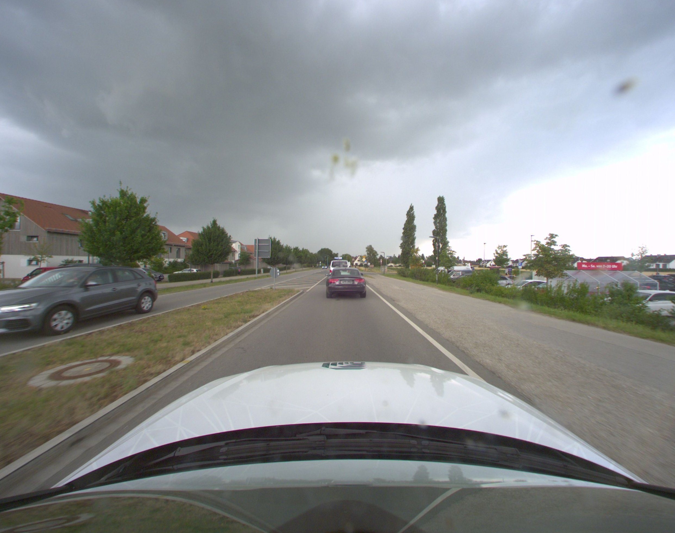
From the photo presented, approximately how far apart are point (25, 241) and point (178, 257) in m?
25.4

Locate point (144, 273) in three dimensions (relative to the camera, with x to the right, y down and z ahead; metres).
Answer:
(-6.59, 0.25, 9.14)

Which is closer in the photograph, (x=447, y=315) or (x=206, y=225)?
(x=447, y=315)

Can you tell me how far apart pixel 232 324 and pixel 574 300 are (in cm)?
1531

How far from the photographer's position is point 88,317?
271 inches

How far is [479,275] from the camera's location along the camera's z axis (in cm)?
2163

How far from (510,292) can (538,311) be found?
804cm

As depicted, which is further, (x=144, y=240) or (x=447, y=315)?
(x=144, y=240)

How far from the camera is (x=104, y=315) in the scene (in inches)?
296

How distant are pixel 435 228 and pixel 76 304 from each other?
60.7 m

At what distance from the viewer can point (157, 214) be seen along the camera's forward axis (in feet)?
59.8

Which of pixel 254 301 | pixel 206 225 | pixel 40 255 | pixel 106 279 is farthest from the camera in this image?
pixel 40 255

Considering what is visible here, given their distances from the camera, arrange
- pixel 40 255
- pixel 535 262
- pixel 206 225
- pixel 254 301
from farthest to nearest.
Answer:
pixel 40 255 > pixel 206 225 > pixel 535 262 > pixel 254 301

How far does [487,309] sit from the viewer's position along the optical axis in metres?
9.90

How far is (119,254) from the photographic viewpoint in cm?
1635

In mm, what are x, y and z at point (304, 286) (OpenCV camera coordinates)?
(-2379, 1399, 19094)

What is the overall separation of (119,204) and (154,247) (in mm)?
3068

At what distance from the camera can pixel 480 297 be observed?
1356cm

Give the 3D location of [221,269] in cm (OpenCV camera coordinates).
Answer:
(-2018, 51, 4639)

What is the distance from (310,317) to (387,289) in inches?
379

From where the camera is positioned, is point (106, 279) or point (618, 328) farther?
point (106, 279)

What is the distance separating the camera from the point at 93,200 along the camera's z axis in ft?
54.0

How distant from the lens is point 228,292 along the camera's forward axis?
15.5 meters
